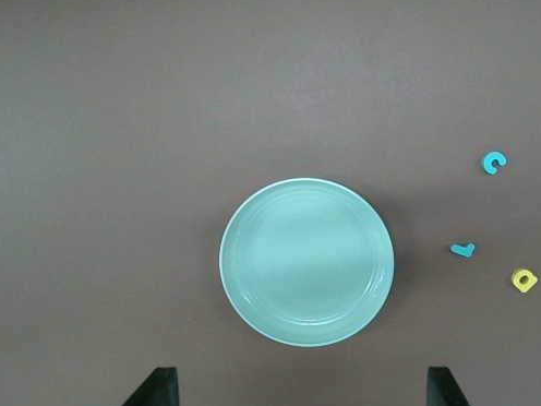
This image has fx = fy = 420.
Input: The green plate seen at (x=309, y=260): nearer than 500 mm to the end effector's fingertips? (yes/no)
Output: yes
